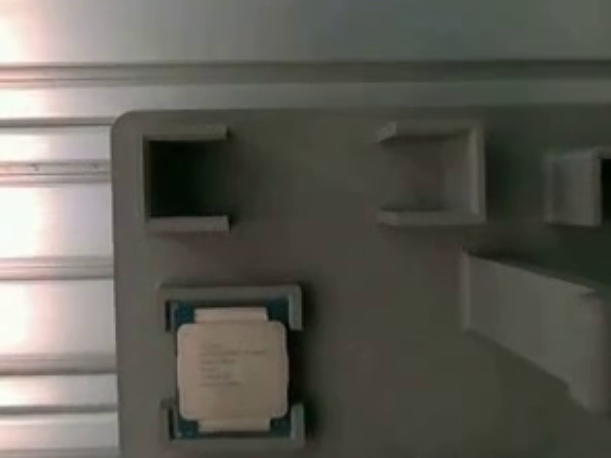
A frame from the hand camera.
From this vantage point, how far off is the point at (145, 302)?
a) 63 centimetres b) 33 centimetres c) 227 centimetres d) 119 centimetres
b) 33 centimetres

the depth at the point at (48, 69)?
a) 23 centimetres b) 33 centimetres
b) 33 centimetres

Looking at this photo, is the point at (531, 275) farther from the camera than the point at (114, 388)?
a) No b) Yes
a) No

